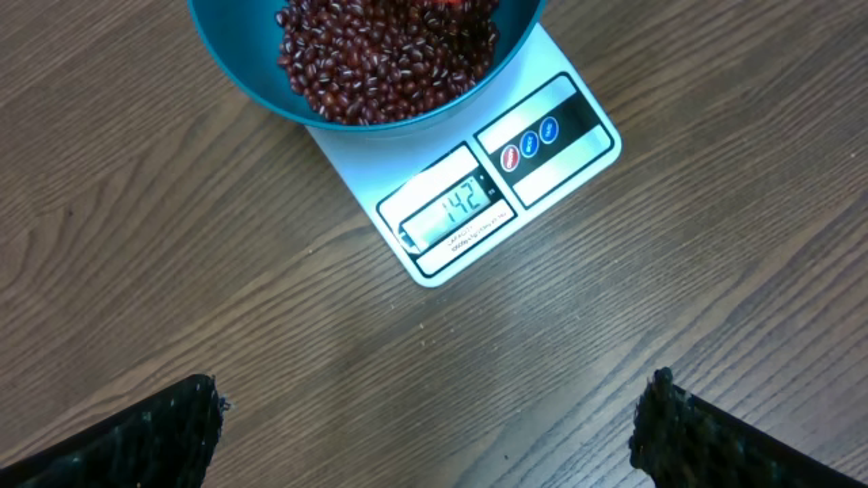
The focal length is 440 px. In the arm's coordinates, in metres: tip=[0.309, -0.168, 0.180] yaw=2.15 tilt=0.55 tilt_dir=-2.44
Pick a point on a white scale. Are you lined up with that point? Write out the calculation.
White scale: at (453, 182)
Spot straight below the gripper: (455, 323)
Error right in the picture: about -0.001 m
Error up in the picture: about 0.086 m
Picture right, in the arm's axes = (cos(yaw), sin(yaw)) = (cos(2.15), sin(2.15)) = (-0.547, 0.837)
Picture up, in the arm's axes = (-sin(yaw), cos(yaw)) = (-0.837, -0.547)
Move = error right * picture right + error up * picture up = -0.001 * (-0.547, 0.837) + 0.086 * (-0.837, -0.547) = (-0.071, -0.048) m
New position = tip + move = (0.309, -0.168) + (-0.071, -0.048) = (0.238, -0.216) m
Length of the move = sqrt((-0.071)^2 + (-0.048)^2) = 0.086 m
Lined up (within 0.02 m)? 0.086 >= 0.02, so no
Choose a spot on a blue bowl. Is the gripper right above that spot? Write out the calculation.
Blue bowl: at (239, 31)
Spot straight below the gripper: (455, 323)
Error right in the picture: about -0.109 m
Error up in the picture: about 0.153 m
Picture right, in the arm's axes = (cos(yaw), sin(yaw)) = (cos(2.15), sin(2.15)) = (-0.547, 0.837)
Picture up, in the arm's axes = (-sin(yaw), cos(yaw)) = (-0.837, -0.547)
Move = error right * picture right + error up * picture up = -0.109 * (-0.547, 0.837) + 0.153 * (-0.837, -0.547) = (-0.068, -0.175) m
New position = tip + move = (0.309, -0.168) + (-0.068, -0.175) = (0.241, -0.343) m
Length of the move = sqrt((-0.068)^2 + (-0.175)^2) = 0.188 m
Lined up (within 0.02 m)? 0.188 >= 0.02, so no
